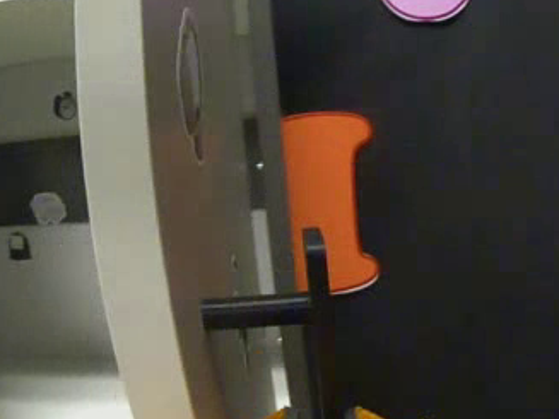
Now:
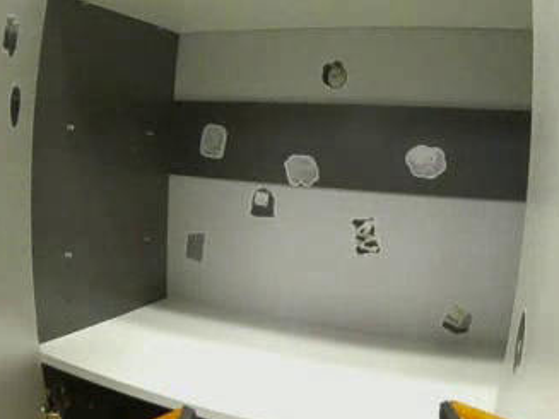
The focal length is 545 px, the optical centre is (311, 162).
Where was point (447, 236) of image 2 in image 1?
hidden
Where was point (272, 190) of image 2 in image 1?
[25, 232]
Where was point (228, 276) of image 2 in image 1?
[5, 319]
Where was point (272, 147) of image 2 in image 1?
[16, 185]
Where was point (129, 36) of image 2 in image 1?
out of view
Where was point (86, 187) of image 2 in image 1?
out of view
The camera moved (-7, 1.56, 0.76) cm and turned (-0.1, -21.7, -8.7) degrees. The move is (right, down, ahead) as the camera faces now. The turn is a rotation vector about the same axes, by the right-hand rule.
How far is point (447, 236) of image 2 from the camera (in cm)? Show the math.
In image 1: hidden, so can't triangulate
Depth ~ 65.0 cm
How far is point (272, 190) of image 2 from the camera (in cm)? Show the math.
In image 1: (25, 232)
Lens distortion: too large to triangulate
Depth ~ 72.3 cm
